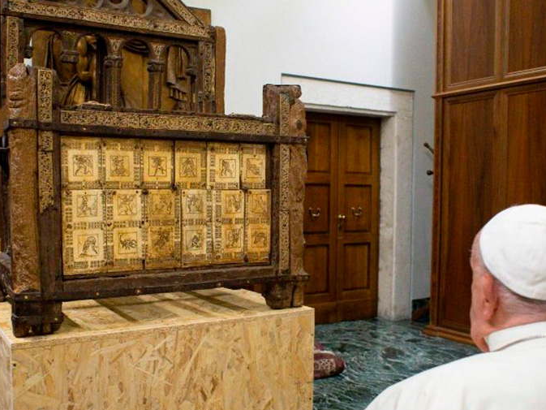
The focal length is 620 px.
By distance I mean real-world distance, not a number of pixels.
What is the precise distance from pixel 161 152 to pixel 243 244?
0.45m

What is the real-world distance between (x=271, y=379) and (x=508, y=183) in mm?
3500

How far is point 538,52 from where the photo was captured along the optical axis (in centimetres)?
483

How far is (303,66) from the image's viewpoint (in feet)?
19.0

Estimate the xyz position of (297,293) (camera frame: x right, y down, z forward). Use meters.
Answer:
(0.09, 0.34, 2.37)

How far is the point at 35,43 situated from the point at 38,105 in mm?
2792

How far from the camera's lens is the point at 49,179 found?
1916 mm

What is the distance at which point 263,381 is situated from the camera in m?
2.24

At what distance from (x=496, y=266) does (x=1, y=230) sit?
198 centimetres

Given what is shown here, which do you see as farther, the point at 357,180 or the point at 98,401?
the point at 357,180

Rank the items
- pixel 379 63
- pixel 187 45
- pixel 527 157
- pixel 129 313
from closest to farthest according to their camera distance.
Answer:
1. pixel 129 313
2. pixel 187 45
3. pixel 527 157
4. pixel 379 63

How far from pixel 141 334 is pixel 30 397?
0.37 m

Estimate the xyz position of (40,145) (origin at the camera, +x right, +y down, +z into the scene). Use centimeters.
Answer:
(-70, -18, 190)

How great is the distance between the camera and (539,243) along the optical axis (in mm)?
1180

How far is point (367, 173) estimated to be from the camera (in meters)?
6.59

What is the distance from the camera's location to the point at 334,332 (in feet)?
19.6

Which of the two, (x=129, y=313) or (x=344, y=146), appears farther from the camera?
(x=344, y=146)

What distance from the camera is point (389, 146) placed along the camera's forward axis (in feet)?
21.5

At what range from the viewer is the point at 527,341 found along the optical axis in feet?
3.91

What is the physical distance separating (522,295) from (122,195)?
4.26ft

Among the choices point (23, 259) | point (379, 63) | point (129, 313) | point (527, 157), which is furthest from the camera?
point (379, 63)

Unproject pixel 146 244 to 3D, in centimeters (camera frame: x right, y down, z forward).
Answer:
(-42, 13, 209)

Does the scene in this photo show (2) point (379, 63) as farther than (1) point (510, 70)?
Yes
